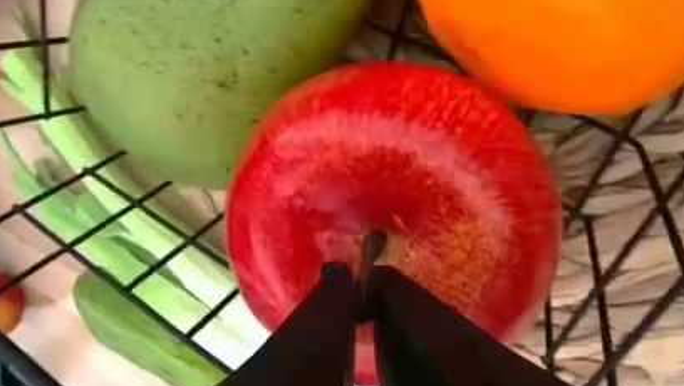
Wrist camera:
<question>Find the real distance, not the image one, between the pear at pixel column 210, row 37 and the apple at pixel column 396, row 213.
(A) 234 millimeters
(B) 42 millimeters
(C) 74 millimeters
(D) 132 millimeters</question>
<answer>C</answer>
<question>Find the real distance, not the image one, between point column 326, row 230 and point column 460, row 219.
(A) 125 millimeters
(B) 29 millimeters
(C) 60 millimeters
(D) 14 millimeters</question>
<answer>B</answer>
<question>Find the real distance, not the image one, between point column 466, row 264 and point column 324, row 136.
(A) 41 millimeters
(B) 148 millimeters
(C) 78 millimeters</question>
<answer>A</answer>
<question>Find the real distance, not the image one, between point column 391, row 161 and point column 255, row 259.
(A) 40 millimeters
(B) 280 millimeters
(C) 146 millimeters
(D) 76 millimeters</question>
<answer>A</answer>
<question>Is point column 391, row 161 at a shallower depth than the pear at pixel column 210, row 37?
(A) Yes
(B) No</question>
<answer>A</answer>
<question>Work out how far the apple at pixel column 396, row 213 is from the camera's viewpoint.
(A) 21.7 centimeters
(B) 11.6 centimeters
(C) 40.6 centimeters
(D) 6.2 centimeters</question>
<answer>B</answer>
